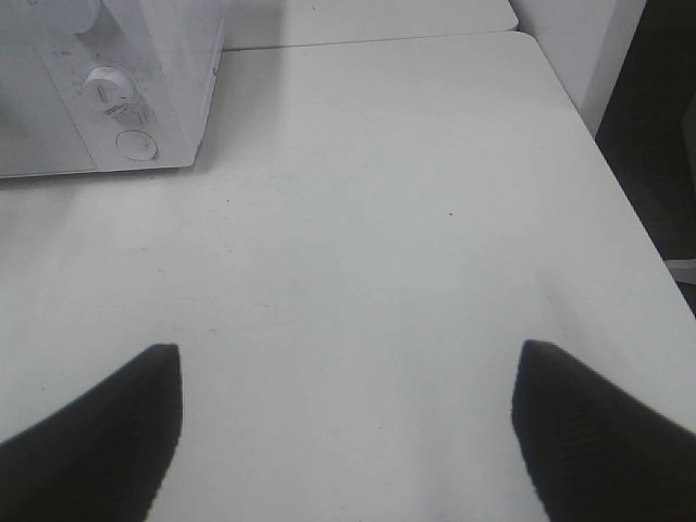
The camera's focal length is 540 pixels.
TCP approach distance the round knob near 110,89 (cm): 36
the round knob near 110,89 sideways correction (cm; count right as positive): -18
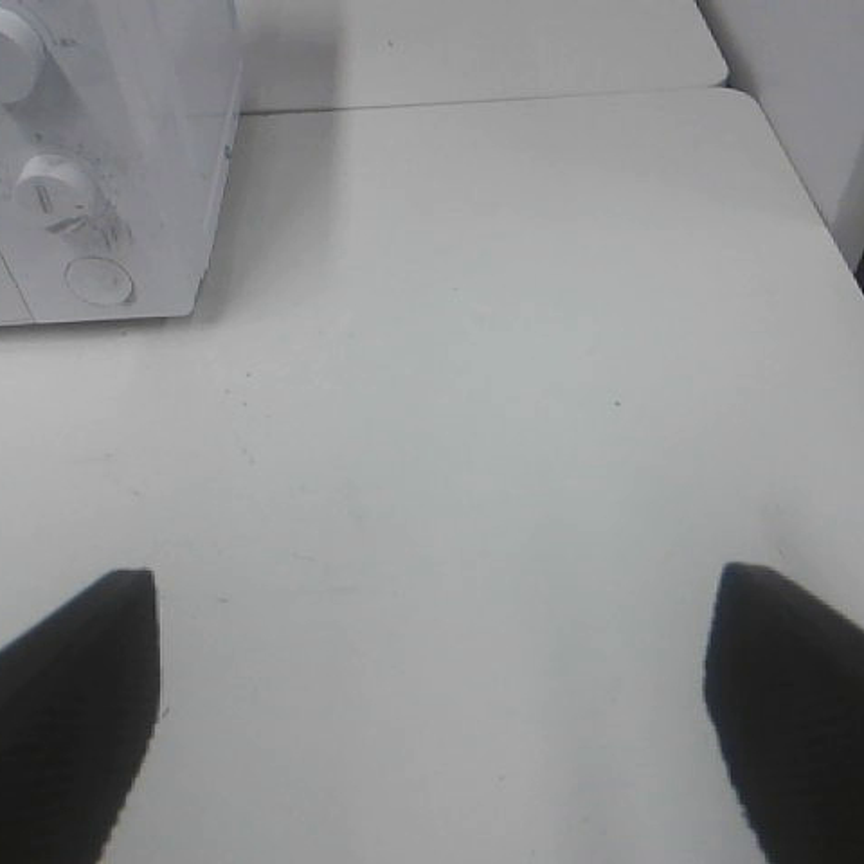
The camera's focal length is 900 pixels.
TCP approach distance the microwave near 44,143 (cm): 36
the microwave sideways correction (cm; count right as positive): -18
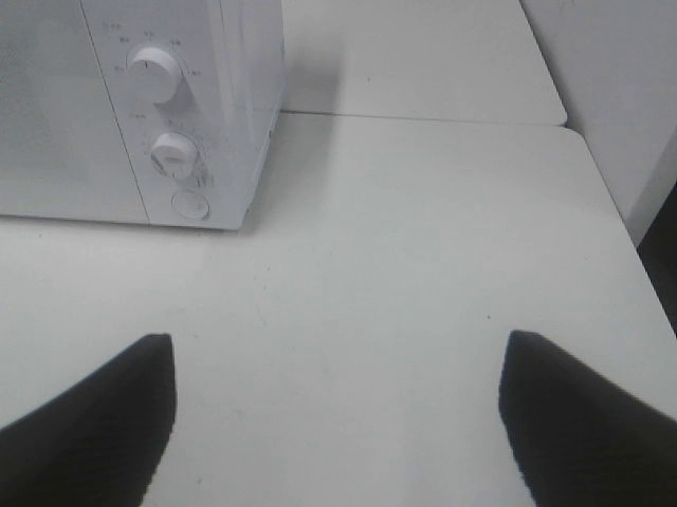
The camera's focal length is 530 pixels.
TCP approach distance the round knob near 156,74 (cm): 31
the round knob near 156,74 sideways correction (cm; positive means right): -13
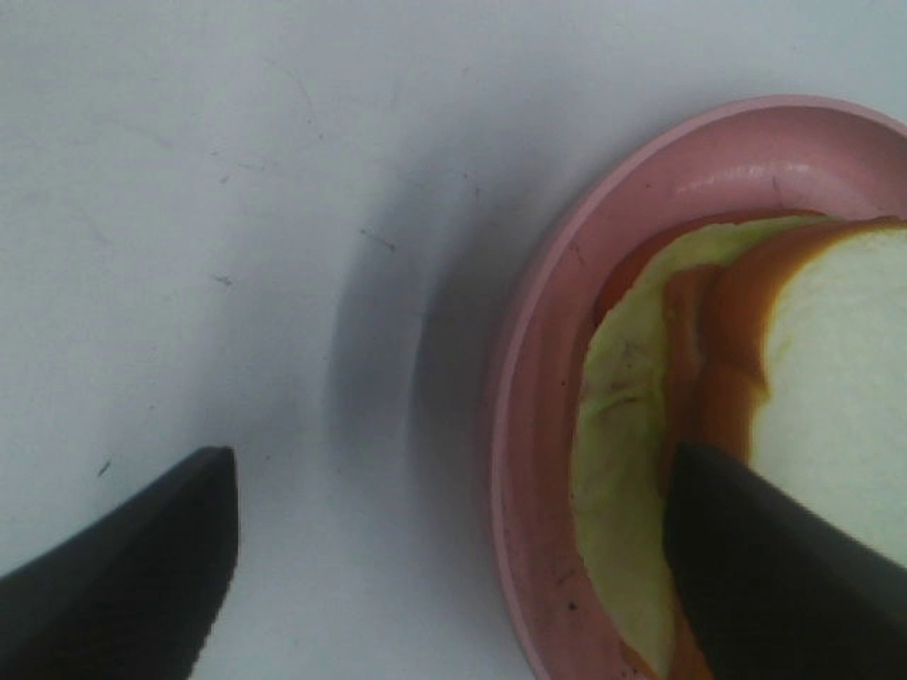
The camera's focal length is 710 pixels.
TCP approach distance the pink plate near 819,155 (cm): 13
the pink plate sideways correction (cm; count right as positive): +12
